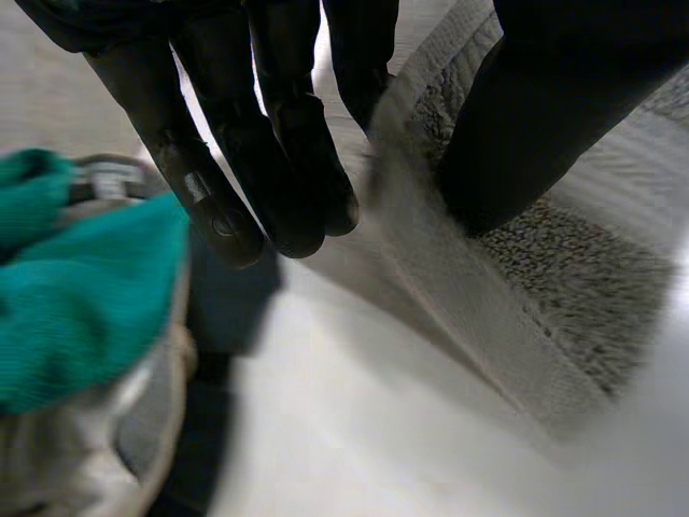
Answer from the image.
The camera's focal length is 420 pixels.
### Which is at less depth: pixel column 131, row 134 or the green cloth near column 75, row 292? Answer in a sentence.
In the comparison between pixel column 131, row 134 and the green cloth near column 75, row 292, the closer to the camera is the green cloth near column 75, row 292.

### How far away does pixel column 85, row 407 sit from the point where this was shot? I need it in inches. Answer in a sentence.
In camera coordinates, pixel column 85, row 407 has a depth of 9.2 in.

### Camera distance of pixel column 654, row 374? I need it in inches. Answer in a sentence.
Relative to the camera, pixel column 654, row 374 sits at a depth of 5.7 in.

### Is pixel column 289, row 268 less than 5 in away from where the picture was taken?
no

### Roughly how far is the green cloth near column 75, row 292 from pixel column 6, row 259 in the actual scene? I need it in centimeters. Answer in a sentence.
Measured in 3D, the distance from the green cloth near column 75, row 292 to pixel column 6, row 259 is 7.6 cm.

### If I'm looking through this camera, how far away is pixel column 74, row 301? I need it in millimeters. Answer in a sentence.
The z-distance from the camera to pixel column 74, row 301 is 234 mm.

